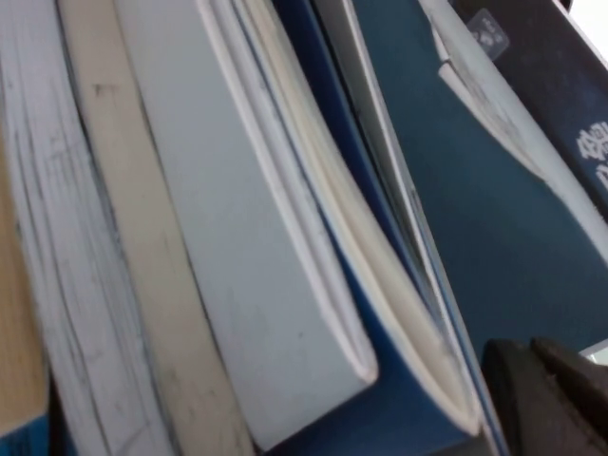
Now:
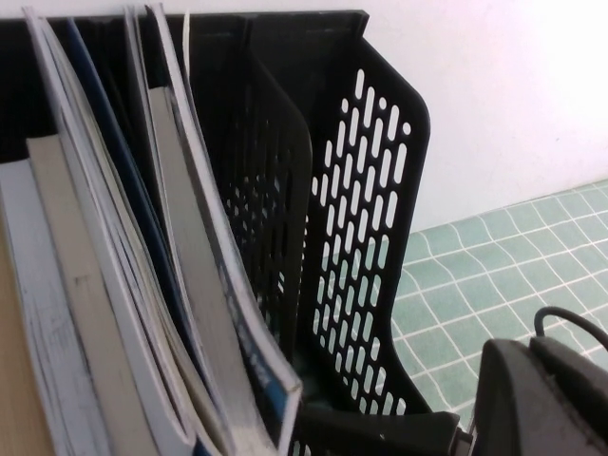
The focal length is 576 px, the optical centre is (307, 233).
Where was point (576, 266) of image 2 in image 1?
out of view
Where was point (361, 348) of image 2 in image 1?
hidden
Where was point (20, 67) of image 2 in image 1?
out of view
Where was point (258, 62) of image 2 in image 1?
out of view
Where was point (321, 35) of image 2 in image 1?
out of view
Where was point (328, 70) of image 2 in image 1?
out of view
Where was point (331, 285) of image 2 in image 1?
hidden
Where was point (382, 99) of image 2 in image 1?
out of view
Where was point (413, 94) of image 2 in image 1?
out of view
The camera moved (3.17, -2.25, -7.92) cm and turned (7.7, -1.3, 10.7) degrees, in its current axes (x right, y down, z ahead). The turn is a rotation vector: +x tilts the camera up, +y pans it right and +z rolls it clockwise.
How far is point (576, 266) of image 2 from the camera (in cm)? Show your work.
Match in image 1: out of view, so can't triangulate
Depth ≈ 70.6 cm
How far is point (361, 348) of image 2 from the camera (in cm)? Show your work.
Match in image 1: hidden, so can't triangulate
Depth ≈ 45.3 cm
